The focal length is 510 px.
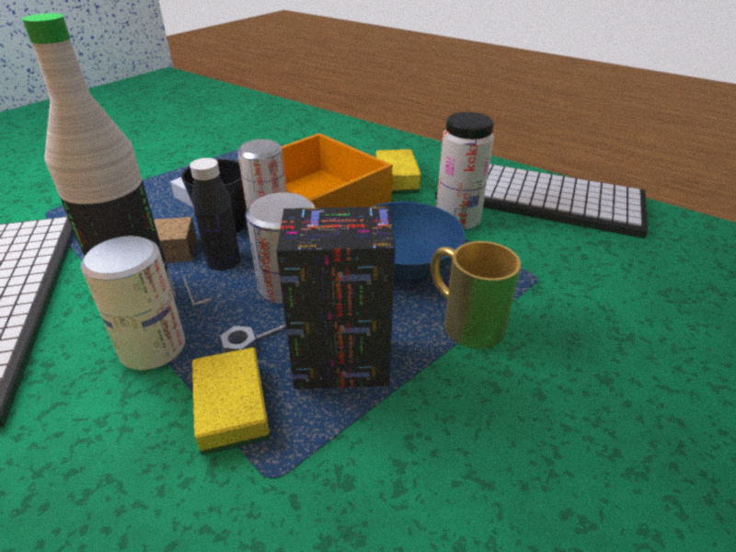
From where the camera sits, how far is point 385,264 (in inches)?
16.06

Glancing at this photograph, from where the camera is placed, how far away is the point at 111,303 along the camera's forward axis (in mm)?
455

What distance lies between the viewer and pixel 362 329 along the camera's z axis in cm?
45.0

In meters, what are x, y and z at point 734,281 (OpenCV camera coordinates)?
(0.455, 0.006, 0.635)

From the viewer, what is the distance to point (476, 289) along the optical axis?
493mm

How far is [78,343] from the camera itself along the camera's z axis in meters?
0.545

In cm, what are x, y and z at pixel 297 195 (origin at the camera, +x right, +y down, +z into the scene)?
(-7.9, -9.0, 57.4)

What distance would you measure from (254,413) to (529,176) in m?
0.594

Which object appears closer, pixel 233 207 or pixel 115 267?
pixel 115 267

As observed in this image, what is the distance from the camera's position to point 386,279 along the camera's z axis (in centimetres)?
41.7

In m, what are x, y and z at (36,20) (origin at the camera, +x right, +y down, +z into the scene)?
(-0.262, -0.202, 0.405)

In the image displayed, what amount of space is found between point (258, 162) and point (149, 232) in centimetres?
15.2

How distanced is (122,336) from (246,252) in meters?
0.227

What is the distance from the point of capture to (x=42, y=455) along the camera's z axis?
438 mm

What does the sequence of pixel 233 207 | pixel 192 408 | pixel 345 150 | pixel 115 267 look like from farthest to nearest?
pixel 345 150 → pixel 233 207 → pixel 192 408 → pixel 115 267

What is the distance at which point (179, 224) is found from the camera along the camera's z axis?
66.5cm

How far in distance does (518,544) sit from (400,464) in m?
0.107

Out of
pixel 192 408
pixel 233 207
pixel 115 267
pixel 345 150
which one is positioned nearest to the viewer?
pixel 115 267

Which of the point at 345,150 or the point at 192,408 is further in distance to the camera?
the point at 345,150

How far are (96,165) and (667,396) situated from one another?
1.883ft

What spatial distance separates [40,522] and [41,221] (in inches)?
17.90

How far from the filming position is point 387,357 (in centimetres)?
47.3

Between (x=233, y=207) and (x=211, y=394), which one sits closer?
(x=211, y=394)
